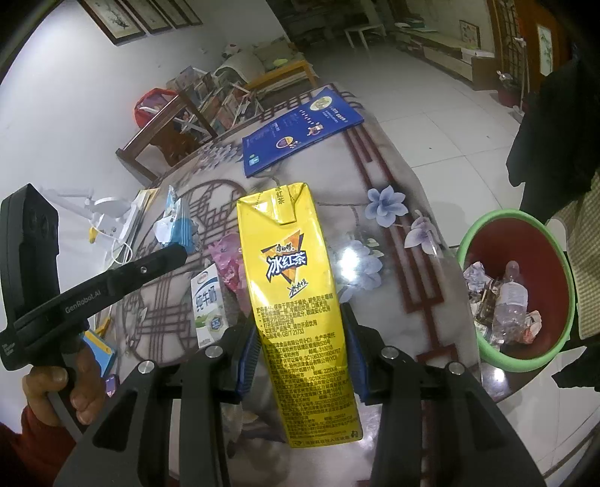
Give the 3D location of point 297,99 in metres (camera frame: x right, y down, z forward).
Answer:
(-0.009, -0.431, 0.546)

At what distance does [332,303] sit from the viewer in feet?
0.32

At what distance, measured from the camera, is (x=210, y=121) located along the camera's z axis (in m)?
1.09

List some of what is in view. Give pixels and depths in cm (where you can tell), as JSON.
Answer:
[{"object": "upright yellow iced tea carton", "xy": [293, 299], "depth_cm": 9.6}, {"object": "green-rimmed red bin", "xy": [506, 215]}, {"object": "wrapper", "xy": [174, 221], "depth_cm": 16.2}]

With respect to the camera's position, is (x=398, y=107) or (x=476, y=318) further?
(x=398, y=107)

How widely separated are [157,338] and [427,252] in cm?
44.3

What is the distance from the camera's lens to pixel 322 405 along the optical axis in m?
0.09

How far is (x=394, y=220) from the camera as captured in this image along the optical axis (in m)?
0.26

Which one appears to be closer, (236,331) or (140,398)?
(140,398)

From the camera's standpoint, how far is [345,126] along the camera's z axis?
0.38m

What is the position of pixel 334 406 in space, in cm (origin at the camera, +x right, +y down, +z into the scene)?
(1.6, 7.1, 8.9)

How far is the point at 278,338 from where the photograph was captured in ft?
0.31

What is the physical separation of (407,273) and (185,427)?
236 millimetres

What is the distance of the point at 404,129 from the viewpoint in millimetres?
1368

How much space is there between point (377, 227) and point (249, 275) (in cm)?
20.7

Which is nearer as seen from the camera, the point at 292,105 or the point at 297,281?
the point at 297,281

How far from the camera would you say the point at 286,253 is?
100mm
